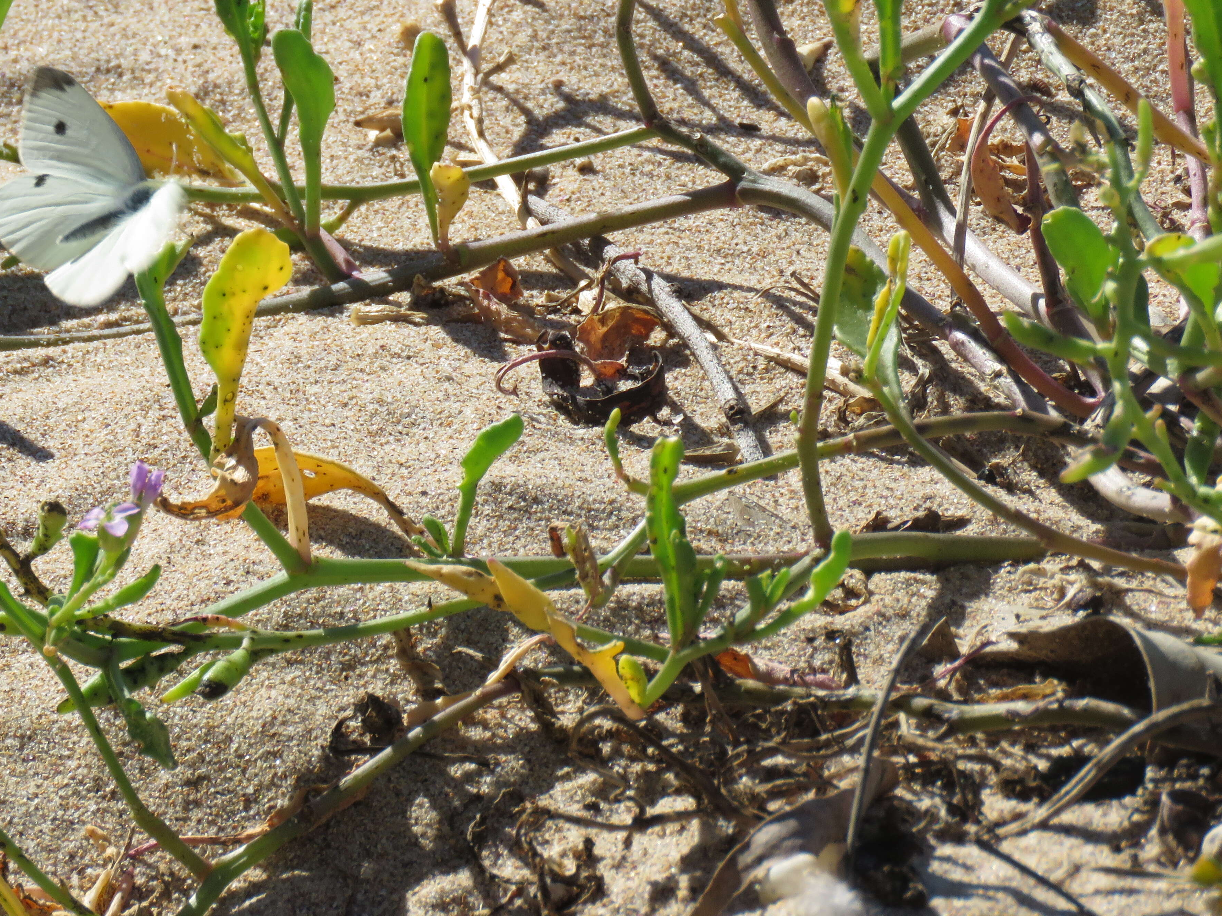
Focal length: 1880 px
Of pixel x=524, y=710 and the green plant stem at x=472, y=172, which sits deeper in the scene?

The green plant stem at x=472, y=172

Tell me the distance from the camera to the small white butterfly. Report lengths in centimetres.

28.3 centimeters

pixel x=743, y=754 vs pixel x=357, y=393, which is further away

Pixel x=357, y=393

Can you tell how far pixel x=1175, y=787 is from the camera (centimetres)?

23.6 centimeters

